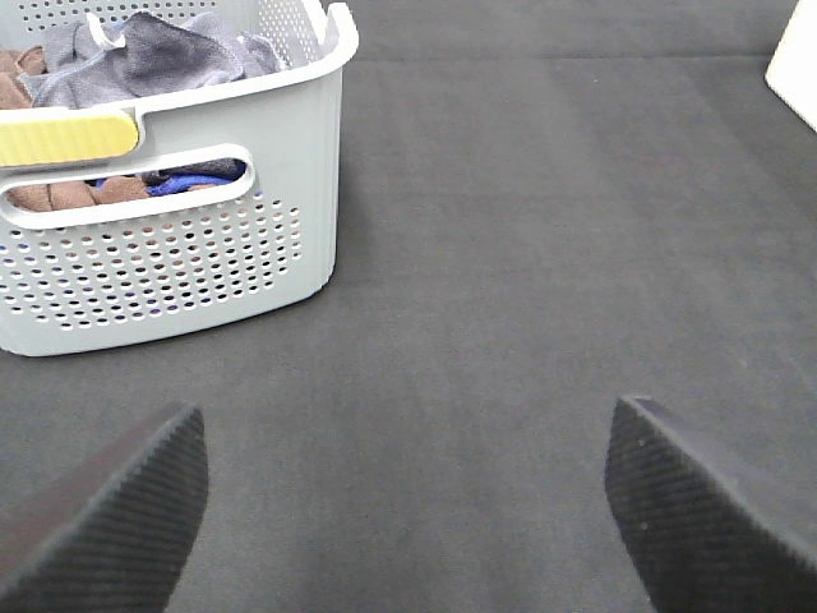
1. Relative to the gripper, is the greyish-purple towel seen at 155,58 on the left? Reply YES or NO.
YES
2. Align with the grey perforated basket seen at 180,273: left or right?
That's left.
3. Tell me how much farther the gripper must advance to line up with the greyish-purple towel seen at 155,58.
It's 0.396 m.
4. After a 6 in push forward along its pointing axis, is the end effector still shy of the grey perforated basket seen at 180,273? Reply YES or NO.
YES
